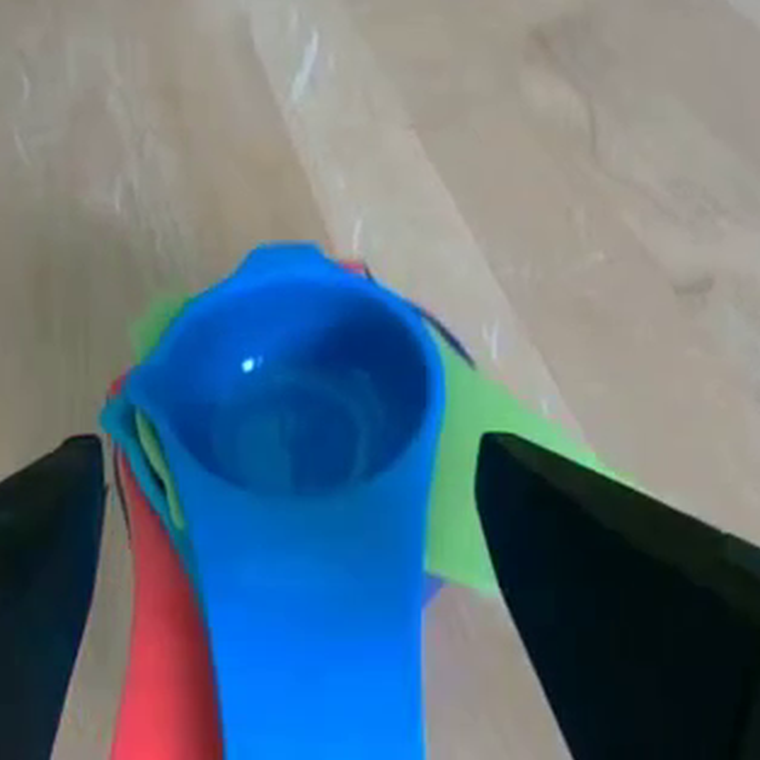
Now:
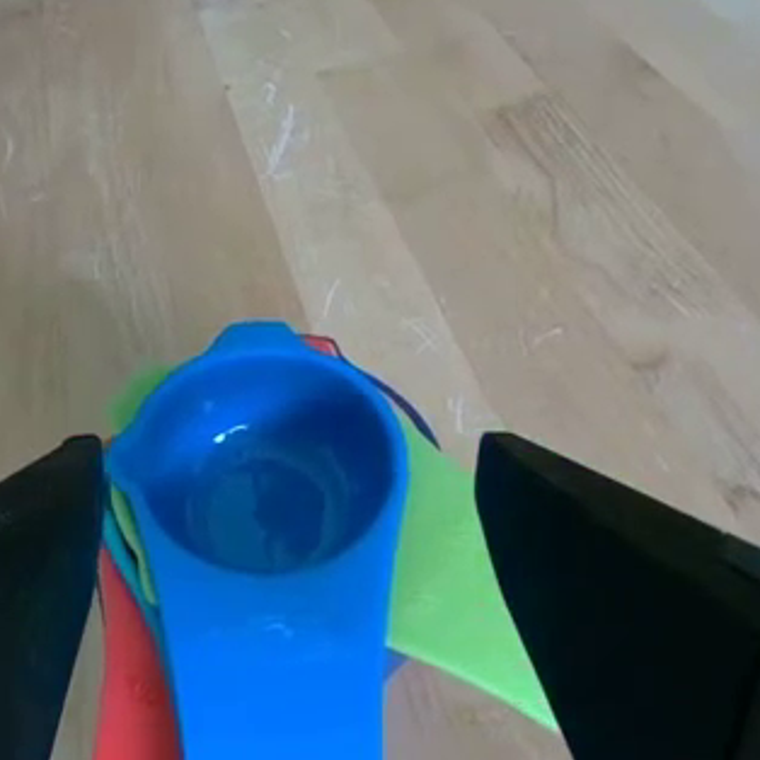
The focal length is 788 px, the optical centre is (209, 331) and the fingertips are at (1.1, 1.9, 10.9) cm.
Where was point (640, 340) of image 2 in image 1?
[685, 263]
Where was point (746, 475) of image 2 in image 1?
out of view
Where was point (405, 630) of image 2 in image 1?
[444, 552]
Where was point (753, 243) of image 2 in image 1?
out of view
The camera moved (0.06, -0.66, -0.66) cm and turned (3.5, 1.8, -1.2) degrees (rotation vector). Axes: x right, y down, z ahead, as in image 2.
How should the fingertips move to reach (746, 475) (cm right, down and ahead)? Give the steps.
In image 1: out of view, so can't triangulate
Depth ≈ 22.1 cm
Right of the camera ≈ 15.3 cm
Down from the camera ≈ 4.1 cm
Offset = (right, down, depth) - fingertips = (15.3, 4.1, 22.1) - (1.1, 1.9, 10.9) = (14.2, 2.2, 11.2) cm
Between the fingers? no
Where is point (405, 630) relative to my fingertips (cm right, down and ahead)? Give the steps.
In image 1: (444, 552)
Lens distortion: small
Corrected for the turn = (444, 552) rotated by (-3.5, -1.8, 1.2) degrees = (416, 607)
Parallax in y = 607 - 630 = -23 px
Pixels from centre = 607 - 331 = 276 px
Depth = (focal length * move down - pixels from centre * move ahead) / parallax = (788 * (-0.66) - 276 * (-0.66)) / (-23) = (-520.08 - (-182.16)) / (-23) = -337.92 / (-23) = 14.7 cm
Right of the camera = (x - centre x) * depth / focal length = (405 - 209) * 14.7 / 788 = 3.7 cm
Down from the camera = (y - centre y) * depth / focal length = (630 - 331) * 14.7 / 788 = 5.6 cm
Offset = (right, down, depth) - fingertips = (3.7, 5.6, 14.7) - (1.1, 1.9, 10.9) = (2.6, 3.7, 3.8) cm
Between the fingers? no
